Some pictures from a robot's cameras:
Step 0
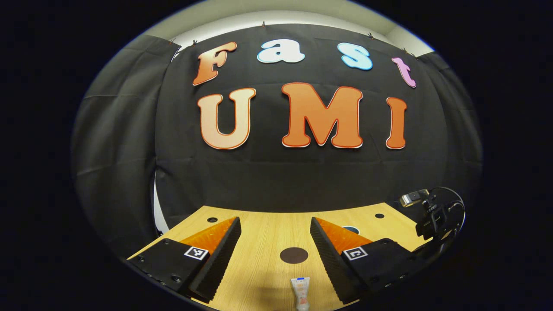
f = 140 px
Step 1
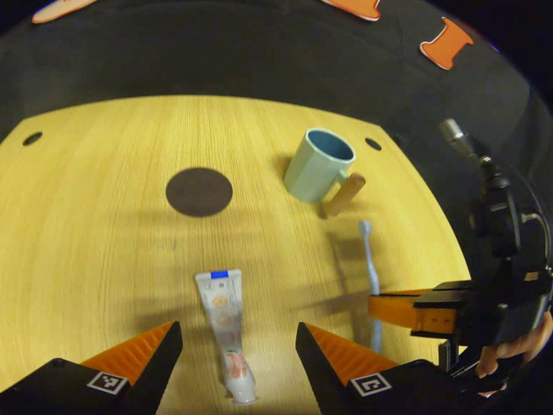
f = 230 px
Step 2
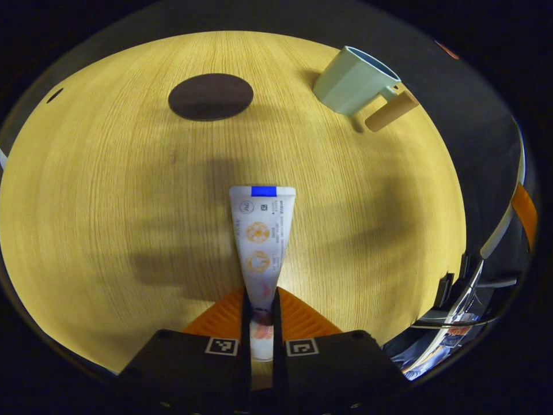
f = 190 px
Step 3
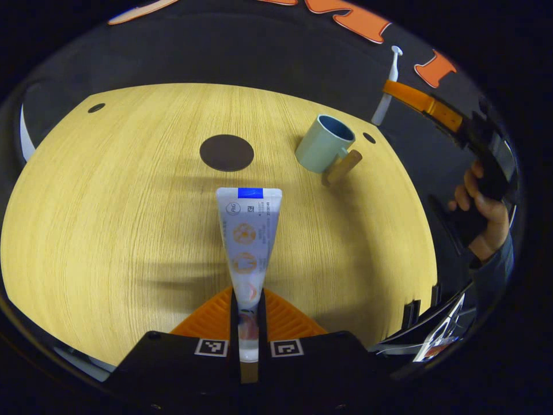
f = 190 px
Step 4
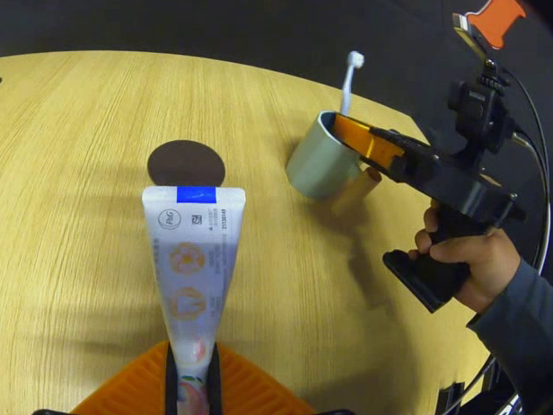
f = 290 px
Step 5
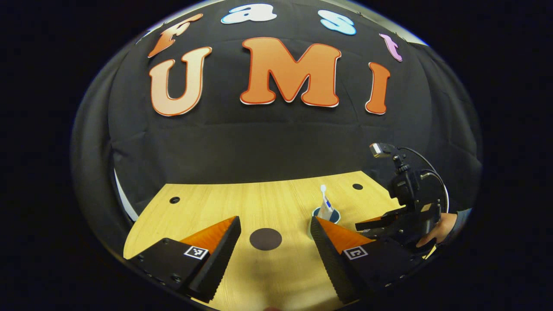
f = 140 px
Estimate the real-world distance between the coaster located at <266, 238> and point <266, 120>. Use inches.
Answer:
18.2
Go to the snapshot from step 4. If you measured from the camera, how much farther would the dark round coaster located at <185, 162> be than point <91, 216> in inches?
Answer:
2.7
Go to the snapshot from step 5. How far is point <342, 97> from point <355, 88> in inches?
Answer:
3.0
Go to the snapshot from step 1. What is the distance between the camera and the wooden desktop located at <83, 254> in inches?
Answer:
7.5
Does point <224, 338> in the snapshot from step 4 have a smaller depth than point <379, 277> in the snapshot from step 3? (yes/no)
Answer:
yes
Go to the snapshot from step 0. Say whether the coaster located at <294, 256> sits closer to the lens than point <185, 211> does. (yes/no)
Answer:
yes
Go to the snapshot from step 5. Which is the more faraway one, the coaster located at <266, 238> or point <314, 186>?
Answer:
point <314, 186>
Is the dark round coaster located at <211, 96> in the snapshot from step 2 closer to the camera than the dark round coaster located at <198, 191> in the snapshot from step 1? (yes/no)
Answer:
yes
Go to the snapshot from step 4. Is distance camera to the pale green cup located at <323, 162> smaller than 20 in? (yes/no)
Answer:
yes
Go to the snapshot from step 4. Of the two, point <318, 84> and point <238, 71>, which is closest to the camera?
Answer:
point <238, 71>
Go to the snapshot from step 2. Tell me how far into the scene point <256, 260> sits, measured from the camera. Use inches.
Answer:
4.5
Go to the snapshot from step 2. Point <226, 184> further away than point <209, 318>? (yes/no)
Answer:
yes
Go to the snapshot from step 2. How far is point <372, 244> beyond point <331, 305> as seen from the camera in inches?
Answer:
1.0
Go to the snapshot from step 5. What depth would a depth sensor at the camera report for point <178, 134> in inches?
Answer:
17.8
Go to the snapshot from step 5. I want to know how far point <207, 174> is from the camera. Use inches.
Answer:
22.8
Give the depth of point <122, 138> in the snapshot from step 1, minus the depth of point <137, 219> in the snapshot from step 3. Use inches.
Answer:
6.1
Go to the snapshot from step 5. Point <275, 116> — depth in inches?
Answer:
19.3
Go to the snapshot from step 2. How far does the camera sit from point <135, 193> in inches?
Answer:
4.8
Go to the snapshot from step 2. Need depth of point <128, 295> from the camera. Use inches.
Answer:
4.1
